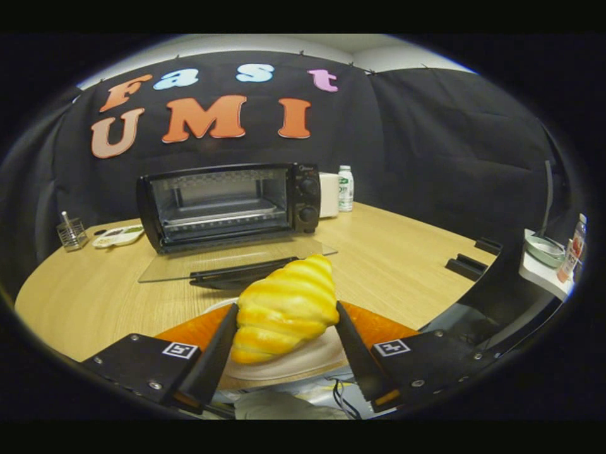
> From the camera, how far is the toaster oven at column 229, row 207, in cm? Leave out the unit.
46.2
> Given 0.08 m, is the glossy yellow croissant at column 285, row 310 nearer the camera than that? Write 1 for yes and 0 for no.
0
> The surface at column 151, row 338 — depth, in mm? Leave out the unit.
64
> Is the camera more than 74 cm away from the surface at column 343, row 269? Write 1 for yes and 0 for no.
0
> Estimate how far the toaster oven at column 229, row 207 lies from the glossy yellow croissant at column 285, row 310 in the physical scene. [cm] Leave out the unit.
39.9
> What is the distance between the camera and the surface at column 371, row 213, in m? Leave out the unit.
0.670
